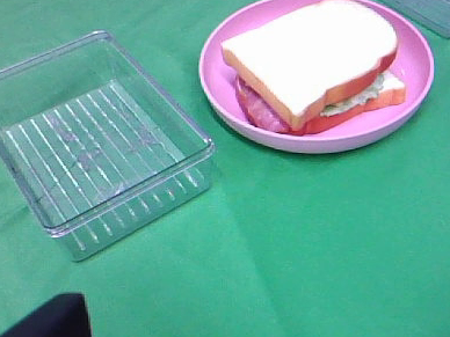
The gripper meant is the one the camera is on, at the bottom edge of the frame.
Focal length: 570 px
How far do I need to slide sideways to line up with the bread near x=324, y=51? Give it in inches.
right: 2.0 inches
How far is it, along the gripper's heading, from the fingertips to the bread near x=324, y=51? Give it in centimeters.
approx. 39.6 centimeters
